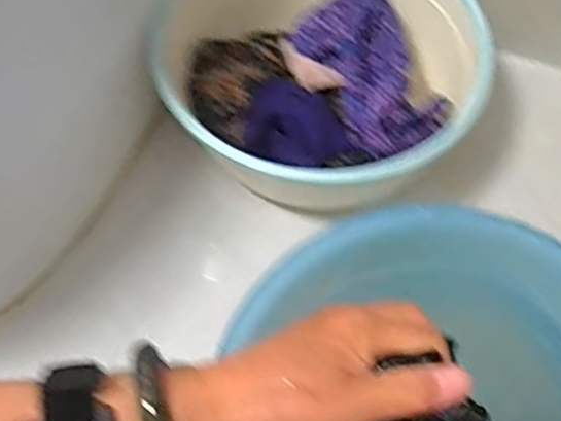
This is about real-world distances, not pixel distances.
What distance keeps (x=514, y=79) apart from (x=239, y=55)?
0.348 meters

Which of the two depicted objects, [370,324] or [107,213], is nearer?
[370,324]

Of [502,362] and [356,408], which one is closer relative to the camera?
[356,408]

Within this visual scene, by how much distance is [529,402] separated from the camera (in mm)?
671

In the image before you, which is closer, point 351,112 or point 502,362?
point 502,362

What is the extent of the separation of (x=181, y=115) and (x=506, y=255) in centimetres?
36.2

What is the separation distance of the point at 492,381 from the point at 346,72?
15.36 inches

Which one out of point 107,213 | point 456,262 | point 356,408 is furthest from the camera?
point 107,213

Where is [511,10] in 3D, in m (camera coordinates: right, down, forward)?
(0.290, -0.250, 0.889)

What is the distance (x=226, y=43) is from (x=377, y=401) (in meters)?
0.643

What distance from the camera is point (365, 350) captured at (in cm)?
32.2

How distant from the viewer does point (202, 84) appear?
848 millimetres

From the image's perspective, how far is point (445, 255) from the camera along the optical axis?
687 millimetres

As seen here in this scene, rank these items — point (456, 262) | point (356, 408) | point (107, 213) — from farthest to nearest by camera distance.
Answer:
1. point (107, 213)
2. point (456, 262)
3. point (356, 408)

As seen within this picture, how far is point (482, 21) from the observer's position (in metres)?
0.788

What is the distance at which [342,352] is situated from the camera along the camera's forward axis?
32.1 centimetres

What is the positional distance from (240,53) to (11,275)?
379mm

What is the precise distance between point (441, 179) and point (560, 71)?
0.232 metres

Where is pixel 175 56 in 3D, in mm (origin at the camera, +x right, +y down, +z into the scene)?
(-120, -177, 866)

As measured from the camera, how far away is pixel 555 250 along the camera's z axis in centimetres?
65.9

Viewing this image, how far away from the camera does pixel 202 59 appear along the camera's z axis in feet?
2.817

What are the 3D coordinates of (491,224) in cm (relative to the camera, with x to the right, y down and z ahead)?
(20.2, 1.3, 66.1)

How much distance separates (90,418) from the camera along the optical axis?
0.292m
